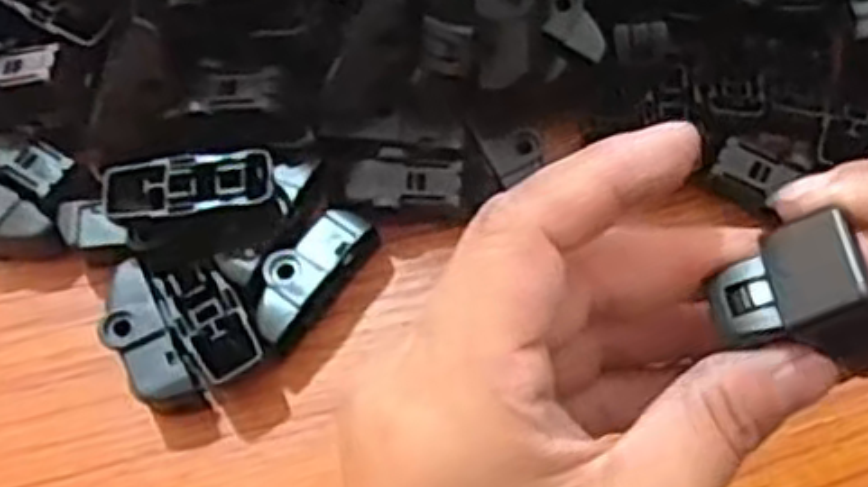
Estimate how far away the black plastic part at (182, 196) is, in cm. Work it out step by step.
Opposite edges: (104, 211), (284, 190)
Real size ~ 5.2 cm
Apparent size = sqrt((284 - 104)**2 + (211 - 190)**2) = 181 px
Focal length ~ 1140 px
Distance = focal length * real size / apparent size = 1140 * 5.2 / 181 = 32.8 cm
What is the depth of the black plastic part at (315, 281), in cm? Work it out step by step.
Opposite edges: (355, 213), (256, 331)
Real size ~ 4.5 cm
Apparent size = sqrt((355 - 256)**2 + (331 - 213)**2) = 154 px
Distance = focal length * real size / apparent size = 1140 * 4.5 / 154 = 33.3 cm
